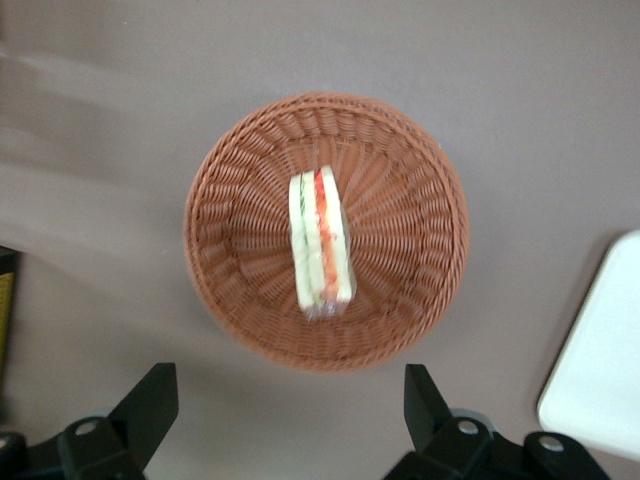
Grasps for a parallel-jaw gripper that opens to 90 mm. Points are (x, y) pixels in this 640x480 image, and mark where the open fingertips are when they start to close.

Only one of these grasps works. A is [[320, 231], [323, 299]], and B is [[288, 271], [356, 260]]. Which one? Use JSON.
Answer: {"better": "B", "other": "finger_hits_object"}

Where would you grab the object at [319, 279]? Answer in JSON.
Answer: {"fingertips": [[282, 247], [356, 229]]}

